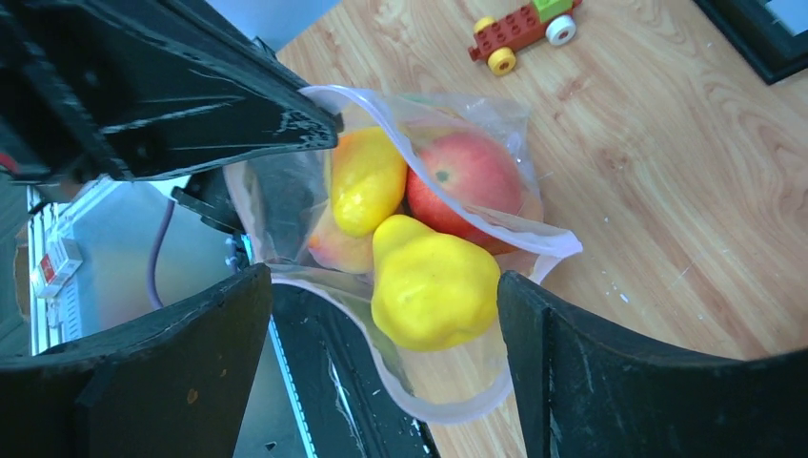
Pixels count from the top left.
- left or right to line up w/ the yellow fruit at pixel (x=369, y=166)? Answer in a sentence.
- To reach the yellow fruit at pixel (x=369, y=166), the hand has to go left.
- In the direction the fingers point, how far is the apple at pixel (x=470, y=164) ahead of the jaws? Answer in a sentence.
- Looking down the gripper's axis, the fingertips are behind the apple at pixel (x=470, y=164) by 10.6 cm.
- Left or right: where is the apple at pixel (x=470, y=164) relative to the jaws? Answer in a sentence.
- With the gripper as reference, the apple at pixel (x=470, y=164) sits to the right.
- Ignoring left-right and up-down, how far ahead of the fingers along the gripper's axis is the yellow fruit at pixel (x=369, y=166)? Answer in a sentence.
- In the gripper's forward direction, the gap from the tips to the yellow fruit at pixel (x=369, y=166) measures 10.4 cm.
